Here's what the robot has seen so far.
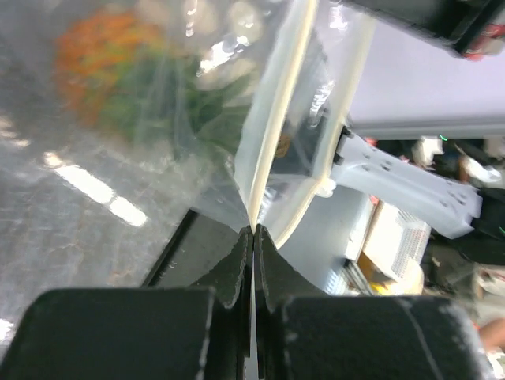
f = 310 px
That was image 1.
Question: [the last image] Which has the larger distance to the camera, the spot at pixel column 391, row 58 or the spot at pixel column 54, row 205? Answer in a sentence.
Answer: The spot at pixel column 391, row 58 is farther.

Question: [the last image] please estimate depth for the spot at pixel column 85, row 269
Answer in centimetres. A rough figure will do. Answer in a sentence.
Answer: It's 33 cm away.

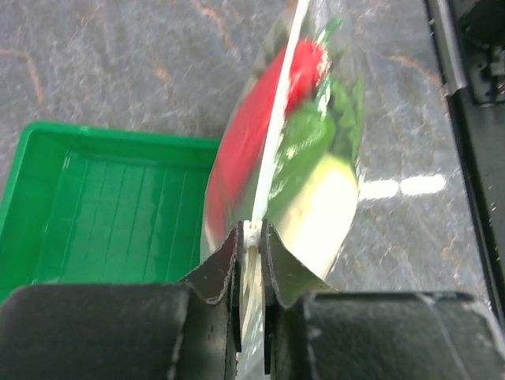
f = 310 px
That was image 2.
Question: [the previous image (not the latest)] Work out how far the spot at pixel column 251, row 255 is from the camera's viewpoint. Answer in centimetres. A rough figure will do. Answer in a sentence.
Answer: The depth is 11 cm.

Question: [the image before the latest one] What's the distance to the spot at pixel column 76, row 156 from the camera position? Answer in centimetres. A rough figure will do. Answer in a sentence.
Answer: The camera is 31 cm from the spot at pixel column 76, row 156.

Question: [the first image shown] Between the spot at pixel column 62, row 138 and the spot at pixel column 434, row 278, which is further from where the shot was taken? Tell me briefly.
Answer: Farther: the spot at pixel column 434, row 278

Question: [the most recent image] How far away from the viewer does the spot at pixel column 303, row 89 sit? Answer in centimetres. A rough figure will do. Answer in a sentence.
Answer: The depth is 18 cm.

